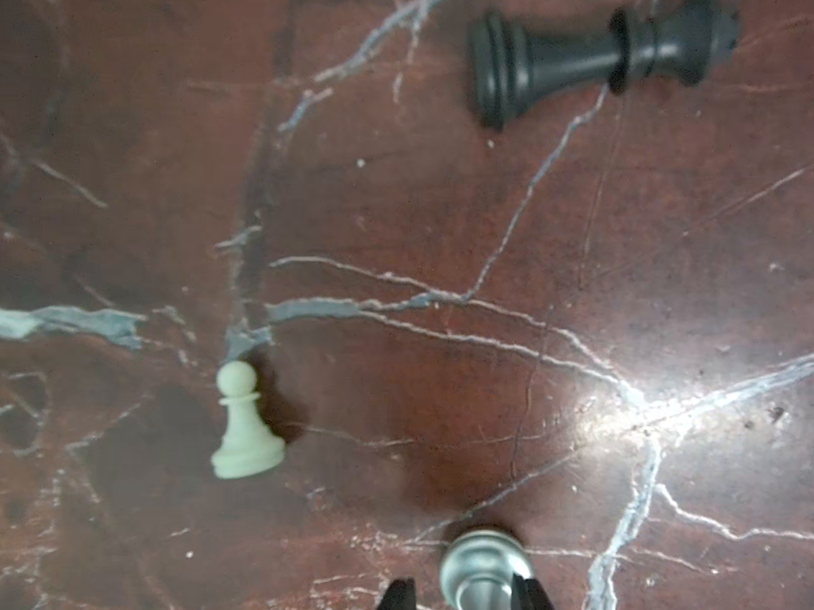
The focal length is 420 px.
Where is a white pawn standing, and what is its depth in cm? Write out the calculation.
Pixel: (245, 419)
Edge pixels: (216, 375), (256, 474)
Span in pixels = √((256 − 216)² + (474 − 375)²) = 107 px
True span ≈ 2.4 cm
Depth = focal length × true span ÷ span in pixels = 420 × 2.4 ÷ 107 = 9.4 cm
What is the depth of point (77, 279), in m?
0.100
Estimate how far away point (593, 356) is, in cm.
10.1
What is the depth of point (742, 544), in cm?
11.4
